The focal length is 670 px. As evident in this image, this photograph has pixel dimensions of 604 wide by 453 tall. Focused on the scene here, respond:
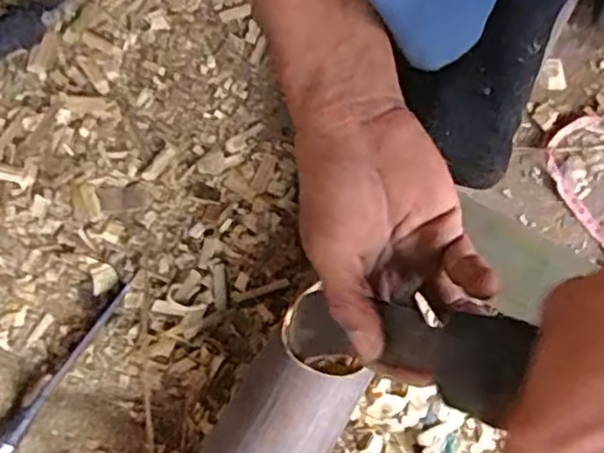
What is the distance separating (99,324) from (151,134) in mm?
163

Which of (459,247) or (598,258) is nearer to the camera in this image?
(459,247)

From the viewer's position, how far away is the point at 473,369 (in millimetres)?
294

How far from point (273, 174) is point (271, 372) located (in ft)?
0.586

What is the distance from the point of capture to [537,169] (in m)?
0.534

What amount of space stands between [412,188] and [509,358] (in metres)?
0.113

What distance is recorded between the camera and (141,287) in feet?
1.657

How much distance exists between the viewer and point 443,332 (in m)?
0.310

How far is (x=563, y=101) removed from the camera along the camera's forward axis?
1.827 ft

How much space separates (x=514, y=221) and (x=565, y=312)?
283 millimetres

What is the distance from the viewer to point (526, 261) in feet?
1.681

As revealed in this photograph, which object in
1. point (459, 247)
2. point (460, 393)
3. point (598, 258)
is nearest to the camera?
point (460, 393)

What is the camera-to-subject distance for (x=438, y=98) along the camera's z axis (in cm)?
44.1

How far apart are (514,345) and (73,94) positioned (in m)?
0.430

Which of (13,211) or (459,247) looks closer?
(459,247)

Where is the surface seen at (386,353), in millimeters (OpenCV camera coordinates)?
(46, 70, 354)

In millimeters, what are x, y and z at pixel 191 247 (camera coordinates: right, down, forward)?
(-83, 19, 516)

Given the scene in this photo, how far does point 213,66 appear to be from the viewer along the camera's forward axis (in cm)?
58.4

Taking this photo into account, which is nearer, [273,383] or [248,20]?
[273,383]

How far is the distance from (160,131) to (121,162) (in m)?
0.040

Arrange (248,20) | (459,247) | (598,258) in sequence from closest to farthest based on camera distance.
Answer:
(459,247) < (598,258) < (248,20)

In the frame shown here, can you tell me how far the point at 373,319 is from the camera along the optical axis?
347 mm

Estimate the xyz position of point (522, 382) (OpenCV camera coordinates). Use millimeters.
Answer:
(95, 68, 277)
